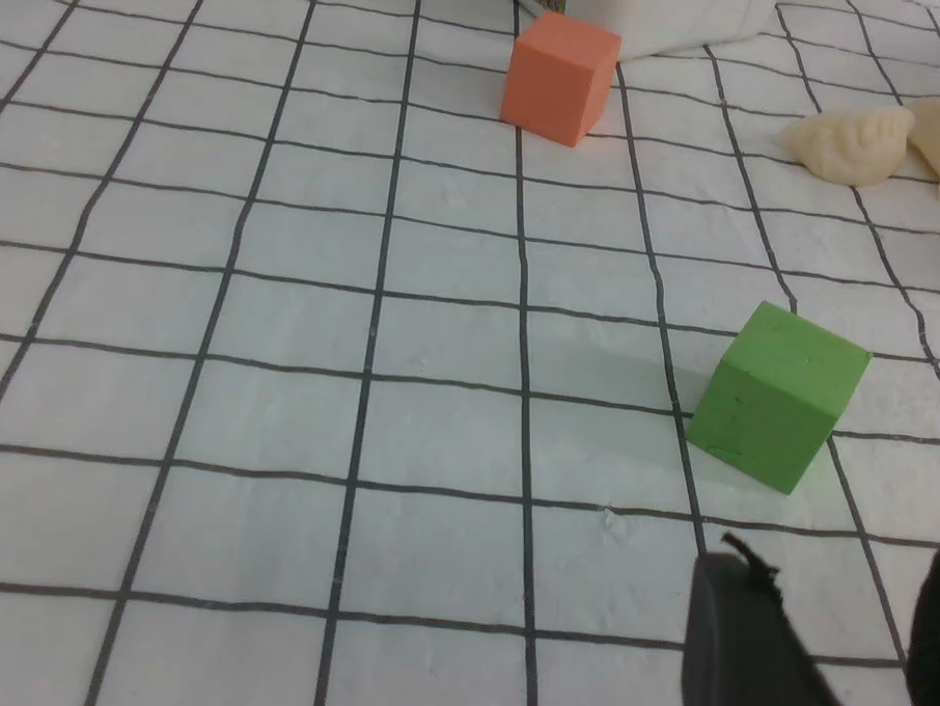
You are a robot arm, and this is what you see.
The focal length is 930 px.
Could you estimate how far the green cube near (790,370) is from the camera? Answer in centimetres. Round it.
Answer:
26 centimetres
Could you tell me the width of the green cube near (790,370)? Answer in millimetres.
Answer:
34 millimetres
